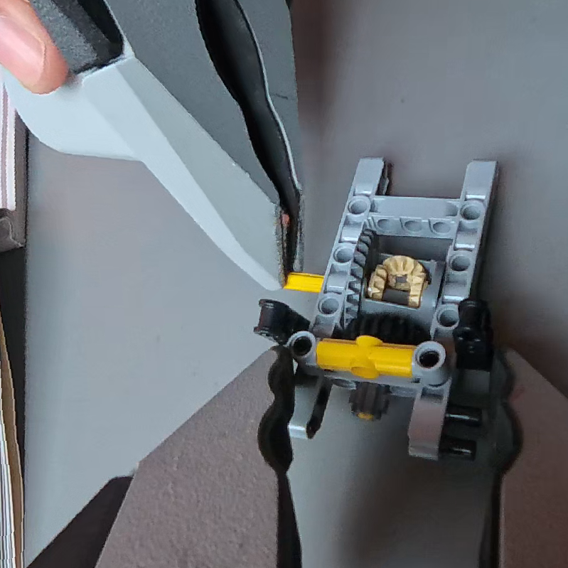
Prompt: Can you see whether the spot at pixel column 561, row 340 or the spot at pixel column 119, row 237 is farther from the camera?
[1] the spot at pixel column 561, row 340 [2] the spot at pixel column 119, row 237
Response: 2

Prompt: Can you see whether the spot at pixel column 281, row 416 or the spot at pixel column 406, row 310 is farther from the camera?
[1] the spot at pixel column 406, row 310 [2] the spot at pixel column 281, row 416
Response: 1

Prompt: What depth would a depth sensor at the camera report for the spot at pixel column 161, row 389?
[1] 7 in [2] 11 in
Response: 1

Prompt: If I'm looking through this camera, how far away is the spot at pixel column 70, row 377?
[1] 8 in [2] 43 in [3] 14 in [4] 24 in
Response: 1

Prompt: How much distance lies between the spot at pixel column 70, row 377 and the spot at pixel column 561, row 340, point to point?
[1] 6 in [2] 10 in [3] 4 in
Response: 1

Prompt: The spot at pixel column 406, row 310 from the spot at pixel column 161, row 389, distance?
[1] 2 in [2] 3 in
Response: 2

